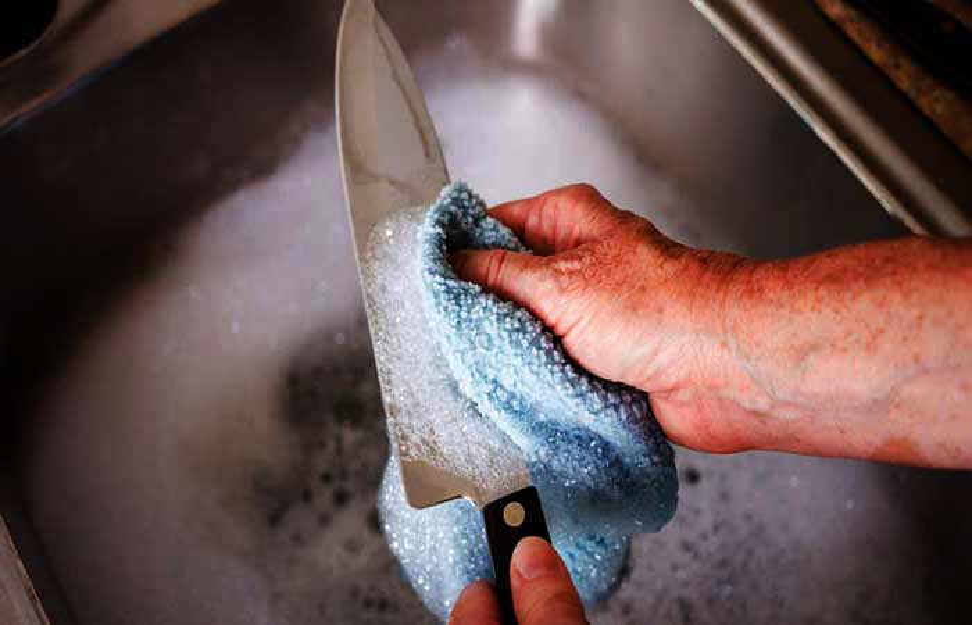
The camera sees the blue cloth seen at (x=539, y=417) at a depth of 38 centimeters.
